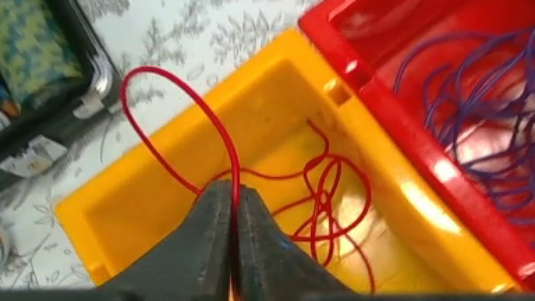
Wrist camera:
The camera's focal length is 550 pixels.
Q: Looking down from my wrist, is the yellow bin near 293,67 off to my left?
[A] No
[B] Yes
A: A
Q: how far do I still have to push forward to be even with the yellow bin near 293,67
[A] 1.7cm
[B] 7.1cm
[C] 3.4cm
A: B
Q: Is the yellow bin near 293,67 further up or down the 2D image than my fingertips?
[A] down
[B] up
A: B
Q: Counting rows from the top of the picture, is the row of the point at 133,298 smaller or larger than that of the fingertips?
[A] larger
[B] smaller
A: A
